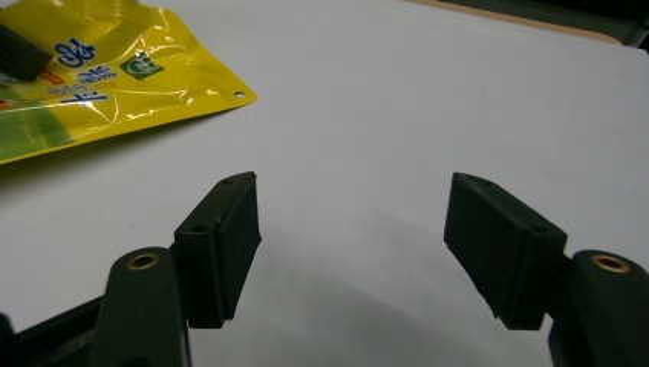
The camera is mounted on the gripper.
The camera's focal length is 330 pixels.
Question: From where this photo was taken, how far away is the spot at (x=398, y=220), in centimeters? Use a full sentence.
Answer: The spot at (x=398, y=220) sits 14.6 cm from the camera.

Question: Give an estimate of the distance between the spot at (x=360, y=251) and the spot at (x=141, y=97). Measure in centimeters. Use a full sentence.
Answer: The distance separating the spot at (x=360, y=251) and the spot at (x=141, y=97) is roughly 14.6 cm.

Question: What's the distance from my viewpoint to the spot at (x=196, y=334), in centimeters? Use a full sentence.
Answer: From where the picture was taken, the spot at (x=196, y=334) is about 10.9 cm away.

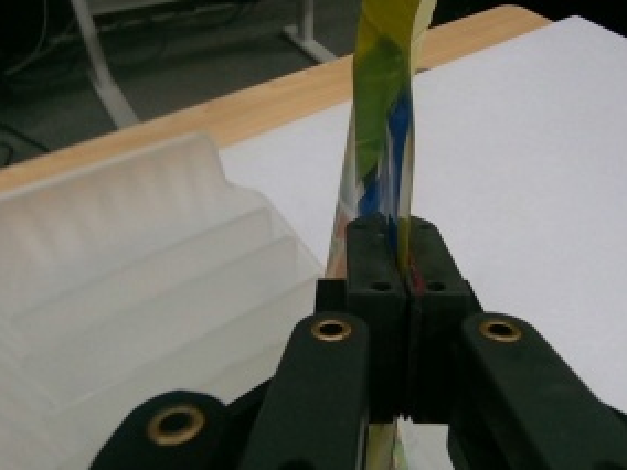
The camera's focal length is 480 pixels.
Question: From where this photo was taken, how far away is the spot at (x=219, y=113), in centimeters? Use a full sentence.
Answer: The spot at (x=219, y=113) sits 45.0 cm from the camera.

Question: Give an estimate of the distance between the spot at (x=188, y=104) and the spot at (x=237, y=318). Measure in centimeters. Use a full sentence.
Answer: The distance separating the spot at (x=188, y=104) and the spot at (x=237, y=318) is roughly 140.3 cm.

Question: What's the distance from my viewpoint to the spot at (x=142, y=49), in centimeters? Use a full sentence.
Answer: From where the picture was taken, the spot at (x=142, y=49) is about 174.5 cm away.

